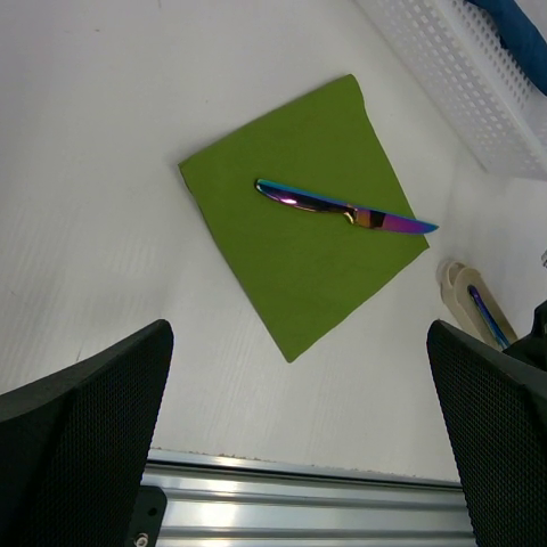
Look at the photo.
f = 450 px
Q: Moving the white basket at (524, 133) horizontally to reach the rainbow-sheen knife at (365, 217): right or left?
1) right 2) left
A: 2
Q: With respect to the picture, does the rainbow-sheen knife at (365, 217) head down or up to reach the white basket at (524, 133)?
1) down 2) up
A: 2
